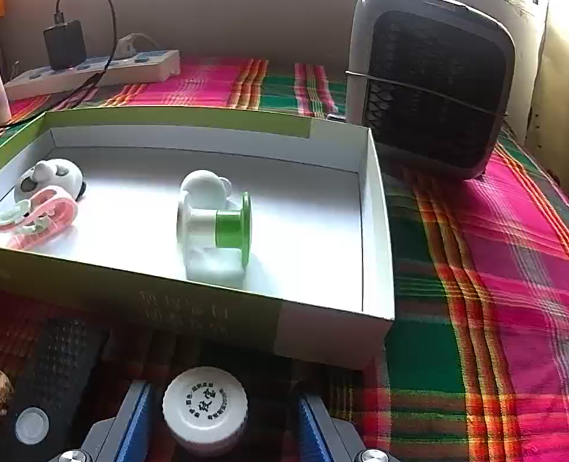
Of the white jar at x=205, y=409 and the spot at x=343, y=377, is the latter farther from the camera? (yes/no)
Yes.
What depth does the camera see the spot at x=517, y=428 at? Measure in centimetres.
About 11.6 centimetres.
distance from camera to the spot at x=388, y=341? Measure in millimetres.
About 144 millimetres.
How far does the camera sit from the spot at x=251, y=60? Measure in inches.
About 18.7 inches.
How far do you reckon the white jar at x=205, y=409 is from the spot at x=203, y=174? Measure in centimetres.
About 11.8 centimetres.
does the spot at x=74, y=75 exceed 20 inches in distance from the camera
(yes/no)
No.
